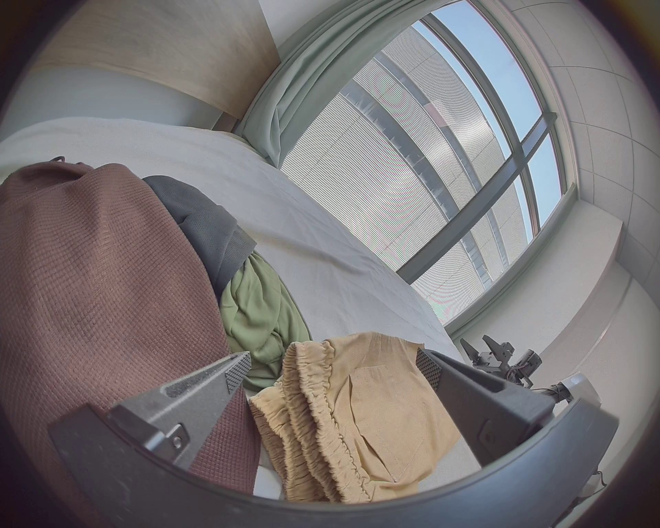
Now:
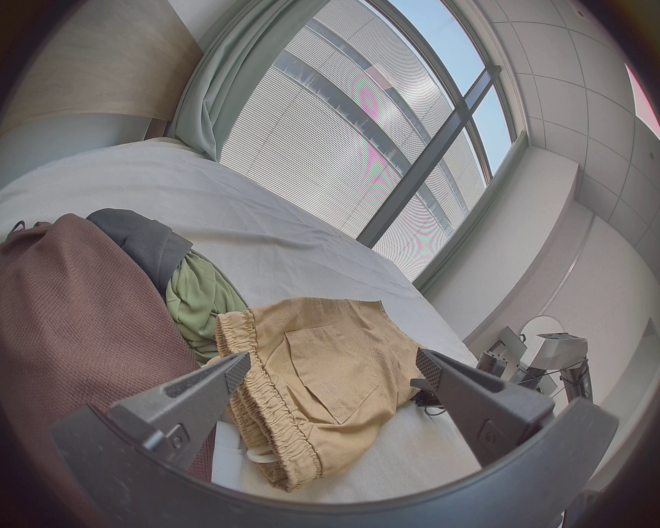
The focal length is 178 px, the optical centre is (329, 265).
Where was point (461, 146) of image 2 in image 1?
[510, 193]
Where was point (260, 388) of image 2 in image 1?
[332, 444]
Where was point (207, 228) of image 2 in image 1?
[268, 231]
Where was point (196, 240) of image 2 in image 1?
[258, 240]
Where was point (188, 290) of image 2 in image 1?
[249, 298]
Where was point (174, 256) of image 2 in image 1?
[238, 253]
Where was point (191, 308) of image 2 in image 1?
[250, 321]
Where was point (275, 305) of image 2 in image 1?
[355, 339]
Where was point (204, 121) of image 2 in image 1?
[273, 127]
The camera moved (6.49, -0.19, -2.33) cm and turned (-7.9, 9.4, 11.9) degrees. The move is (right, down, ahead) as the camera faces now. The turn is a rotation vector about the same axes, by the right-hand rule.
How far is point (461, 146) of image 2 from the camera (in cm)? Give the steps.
In image 1: (510, 193)
Lens distortion: too large to triangulate
Depth by eye ≈ 128.0 cm
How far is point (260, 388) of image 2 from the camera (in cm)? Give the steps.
In image 1: (332, 444)
Lens distortion: too large to triangulate
Depth by eye ≈ 11.9 cm
